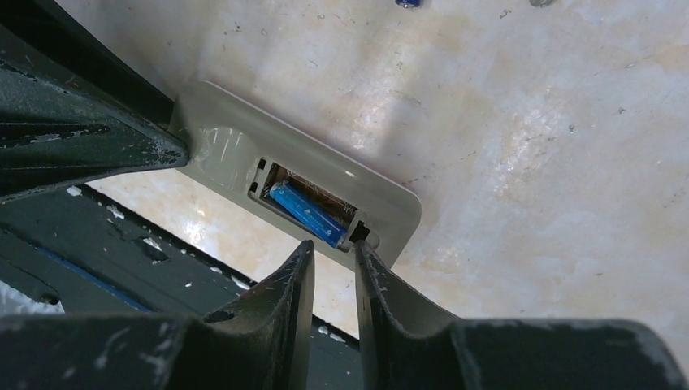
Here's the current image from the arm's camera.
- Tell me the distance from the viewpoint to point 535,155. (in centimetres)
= 15.4
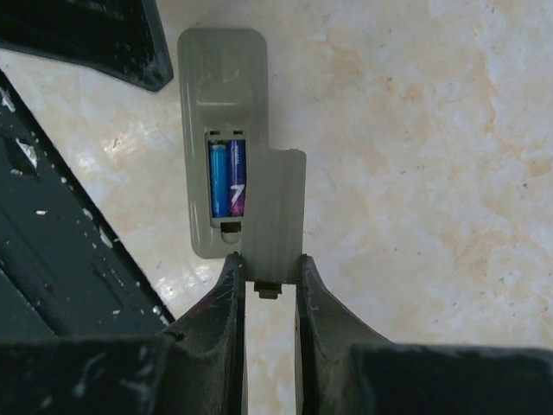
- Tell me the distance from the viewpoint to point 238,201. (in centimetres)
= 22.0
